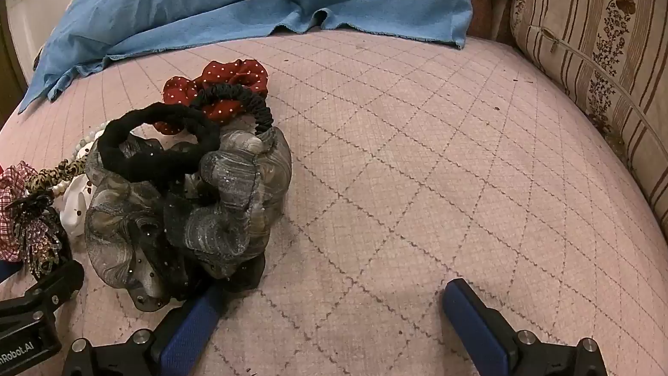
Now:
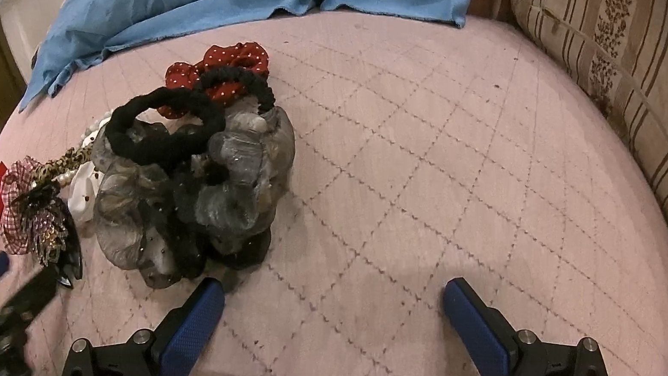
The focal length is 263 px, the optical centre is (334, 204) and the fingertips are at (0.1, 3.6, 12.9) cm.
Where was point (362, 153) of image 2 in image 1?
[361, 178]
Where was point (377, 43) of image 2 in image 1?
[378, 64]
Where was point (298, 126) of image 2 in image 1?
[296, 148]
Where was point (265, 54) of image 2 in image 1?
[264, 72]
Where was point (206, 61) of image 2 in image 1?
[205, 77]
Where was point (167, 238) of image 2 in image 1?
[155, 262]
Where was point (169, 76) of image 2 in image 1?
[167, 91]
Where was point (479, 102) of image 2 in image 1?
[480, 126]
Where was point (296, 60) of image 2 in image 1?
[296, 79]
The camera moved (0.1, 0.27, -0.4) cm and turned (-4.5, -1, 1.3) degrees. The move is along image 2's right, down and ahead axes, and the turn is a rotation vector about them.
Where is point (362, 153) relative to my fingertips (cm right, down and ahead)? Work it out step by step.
Same point in image 1: (361, 178)
Lens distortion: small
With the camera's turn undone = (361, 178) rotated by (4.5, 1, -1.3) degrees = (365, 156)
Parallax in x = 365 - 362 = 3 px, too small to triangulate
Estimated depth ~ 15.1 cm
Right of the camera = (x - centre x) * depth / focal length = (362 - 334) * 15.1 / 263 = 1.6 cm
Down from the camera = (y - centre y) * depth / focal length = (153 - 204) * 15.1 / 263 = -2.9 cm
Offset = (right, down, depth) - fingertips = (1.6, -2.9, 15.1) - (0.1, 3.6, 12.9) = (1.5, -6.5, 2.2) cm
Would closing now pinch that exact spot? no
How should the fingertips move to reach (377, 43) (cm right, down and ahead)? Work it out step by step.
Same point in image 1: (378, 64)
Lens distortion: too large to triangulate
Estimated depth ~ 23.2 cm
Right of the camera ~ 4.4 cm
Down from the camera ~ -16.5 cm
Offset = (right, down, depth) - fingertips = (4.4, -16.5, 23.2) - (0.1, 3.6, 12.9) = (4.3, -20.1, 10.3) cm
Would closing now pinch that exact spot? no
